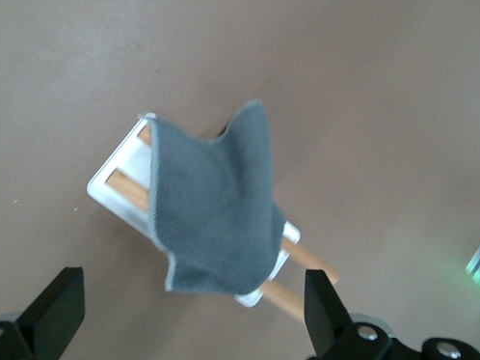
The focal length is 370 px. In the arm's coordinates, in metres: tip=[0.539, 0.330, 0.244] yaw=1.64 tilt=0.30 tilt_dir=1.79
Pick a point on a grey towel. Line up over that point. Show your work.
Grey towel: pixel (215, 220)
Where the gripper would land: (160, 214)
Gap right in the image ~ 0.044 m
Gap up in the image ~ -0.012 m
Image right, in the arm's axes = (cos(yaw), sin(yaw)) = (cos(1.64), sin(1.64)) = (-0.069, 0.998)
Image up, in the arm's axes = (-sin(yaw), cos(yaw)) = (-0.998, -0.069)
Move = gap right * image right + gap up * image up = 0.044 * (-0.069, 0.998) + (-0.012) * (-0.998, -0.069) = (0.009, 0.045) m
Target = tip + move = (0.539, 0.330) + (0.009, 0.045) = (0.548, 0.375) m
Distance to move = sqrt(0.009**2 + 0.045**2) = 0.046 m
Lined up to begin with (within 0.02 m)? 0.046 >= 0.02, so no
